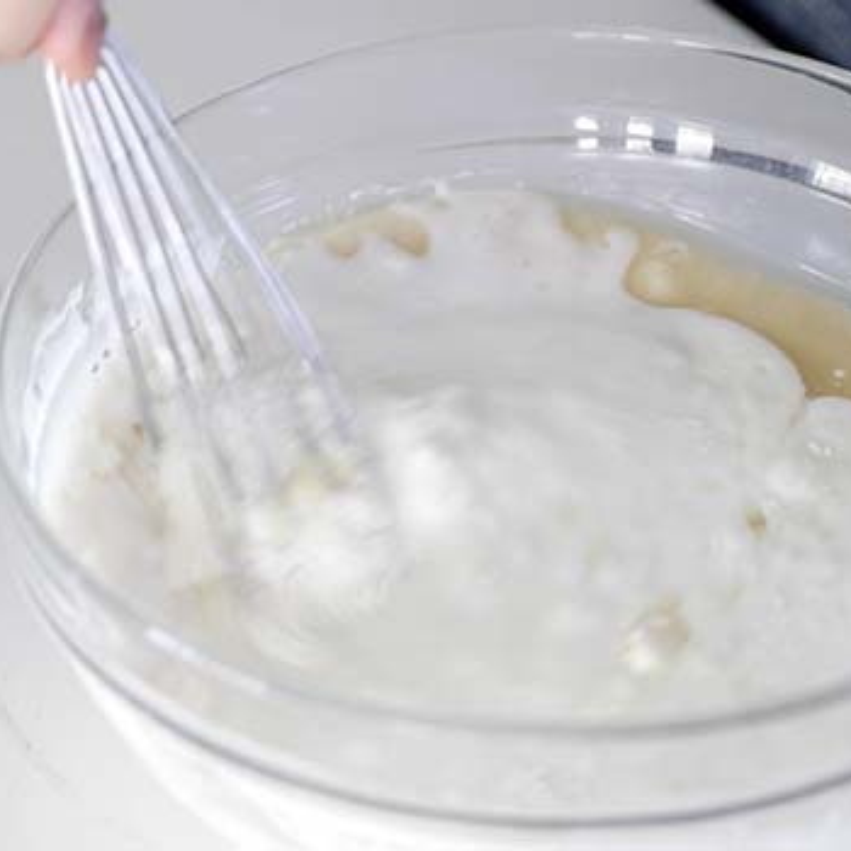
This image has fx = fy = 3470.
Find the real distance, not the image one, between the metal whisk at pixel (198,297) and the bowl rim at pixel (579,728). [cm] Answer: 20.2
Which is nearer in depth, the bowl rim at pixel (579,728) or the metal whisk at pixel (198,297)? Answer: bowl rim
